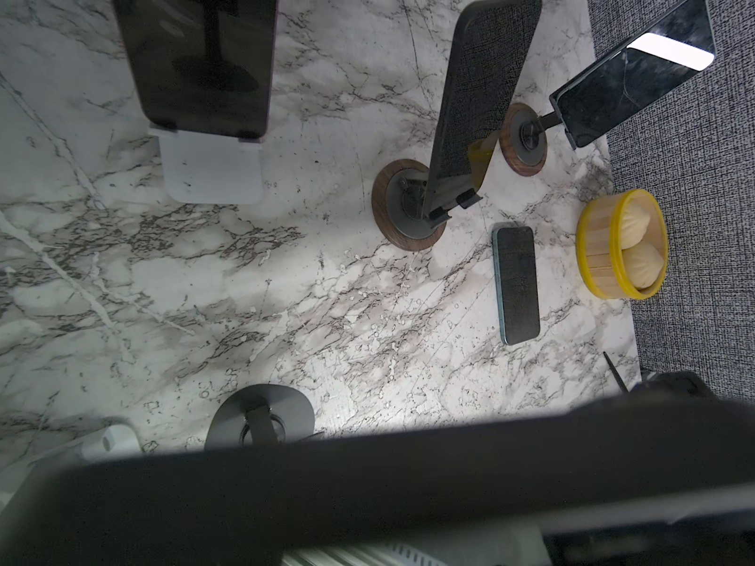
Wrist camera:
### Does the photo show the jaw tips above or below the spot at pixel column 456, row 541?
above

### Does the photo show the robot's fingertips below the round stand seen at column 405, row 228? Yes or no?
yes

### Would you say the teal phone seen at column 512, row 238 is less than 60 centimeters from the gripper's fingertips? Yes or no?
yes

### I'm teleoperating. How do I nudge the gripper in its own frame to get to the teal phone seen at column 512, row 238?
right 13 centimeters, down 4 centimeters and forward 34 centimeters

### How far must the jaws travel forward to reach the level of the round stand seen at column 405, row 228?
27 centimeters

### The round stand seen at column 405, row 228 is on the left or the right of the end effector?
left

